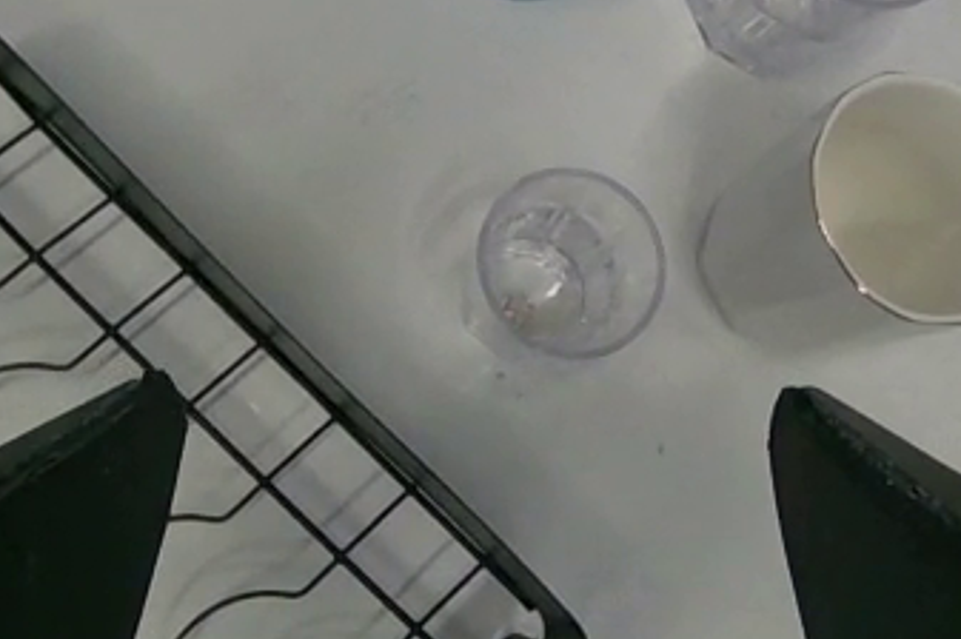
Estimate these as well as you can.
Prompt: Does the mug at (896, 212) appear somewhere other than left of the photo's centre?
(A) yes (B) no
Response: A

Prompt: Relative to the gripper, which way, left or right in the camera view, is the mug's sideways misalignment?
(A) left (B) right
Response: B

